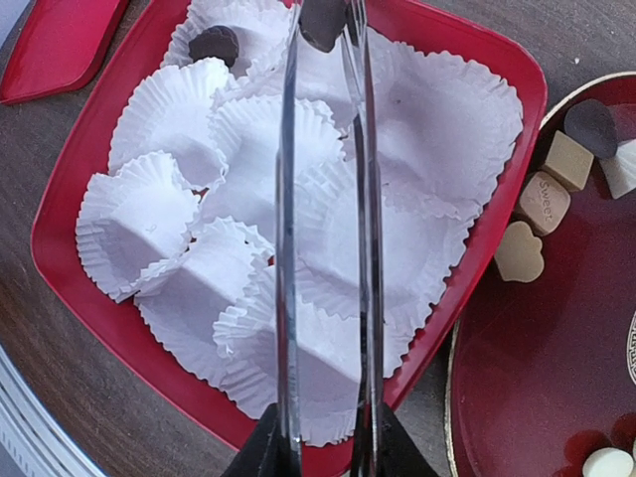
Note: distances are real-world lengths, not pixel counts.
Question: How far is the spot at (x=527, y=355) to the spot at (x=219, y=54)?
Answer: around 22.2 cm

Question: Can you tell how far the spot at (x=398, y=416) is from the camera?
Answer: around 15.0 cm

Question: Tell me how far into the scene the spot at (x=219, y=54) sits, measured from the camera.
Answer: around 15.7 cm

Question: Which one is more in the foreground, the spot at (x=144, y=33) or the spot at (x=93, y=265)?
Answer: the spot at (x=144, y=33)

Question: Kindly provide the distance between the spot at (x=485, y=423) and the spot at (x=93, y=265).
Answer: around 23.0 cm

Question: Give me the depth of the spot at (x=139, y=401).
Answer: around 17.5 cm

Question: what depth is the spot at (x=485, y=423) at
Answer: around 13.9 cm

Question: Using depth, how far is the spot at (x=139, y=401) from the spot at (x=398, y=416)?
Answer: around 15.8 cm

